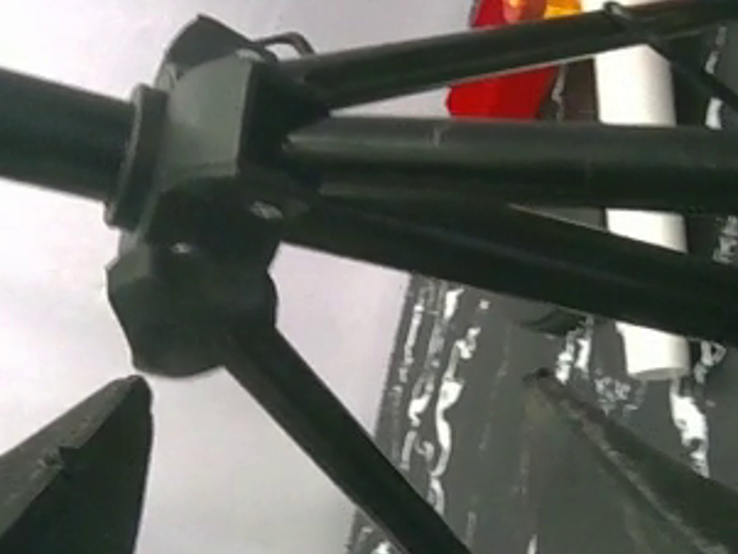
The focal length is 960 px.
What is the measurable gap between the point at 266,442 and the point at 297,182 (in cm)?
61.7

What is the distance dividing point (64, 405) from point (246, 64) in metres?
0.587

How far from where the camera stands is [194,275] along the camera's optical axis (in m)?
0.163

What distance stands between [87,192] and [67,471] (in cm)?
7.3

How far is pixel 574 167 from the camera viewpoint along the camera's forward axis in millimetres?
145

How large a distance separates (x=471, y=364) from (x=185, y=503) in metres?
0.269

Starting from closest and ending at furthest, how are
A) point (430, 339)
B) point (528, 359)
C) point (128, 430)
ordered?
1. point (128, 430)
2. point (528, 359)
3. point (430, 339)

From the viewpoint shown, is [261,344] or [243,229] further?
[261,344]

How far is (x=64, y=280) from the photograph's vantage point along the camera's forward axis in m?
0.679

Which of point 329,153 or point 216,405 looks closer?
point 329,153

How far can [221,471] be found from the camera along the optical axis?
0.738 m

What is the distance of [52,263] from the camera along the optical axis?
2.216ft

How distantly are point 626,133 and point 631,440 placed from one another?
50 mm

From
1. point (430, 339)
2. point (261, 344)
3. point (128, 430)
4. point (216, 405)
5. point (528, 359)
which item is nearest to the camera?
point (128, 430)

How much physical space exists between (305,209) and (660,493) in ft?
0.263

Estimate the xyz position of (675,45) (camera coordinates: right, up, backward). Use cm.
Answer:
(15.0, 11.3, -47.3)

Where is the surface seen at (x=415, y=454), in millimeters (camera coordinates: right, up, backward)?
(31, -120, -650)

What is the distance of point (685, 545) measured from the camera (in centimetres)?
8.5

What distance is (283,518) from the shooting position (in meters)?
0.762

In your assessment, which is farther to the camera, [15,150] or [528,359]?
[528,359]

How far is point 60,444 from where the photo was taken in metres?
0.112

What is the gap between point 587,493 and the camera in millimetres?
116

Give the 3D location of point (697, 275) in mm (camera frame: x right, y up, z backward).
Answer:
(71, 0, -209)
